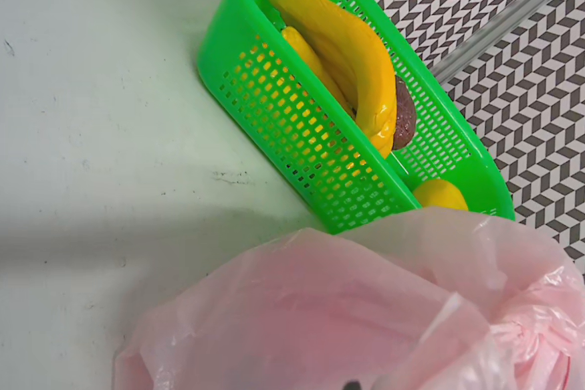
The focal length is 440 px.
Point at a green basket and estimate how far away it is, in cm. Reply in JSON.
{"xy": [354, 188], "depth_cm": 36.8}
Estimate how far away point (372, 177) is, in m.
0.354
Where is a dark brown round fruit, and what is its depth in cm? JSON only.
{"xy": [408, 116], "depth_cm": 50.9}
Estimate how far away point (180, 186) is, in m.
0.311
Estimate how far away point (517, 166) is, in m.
0.877
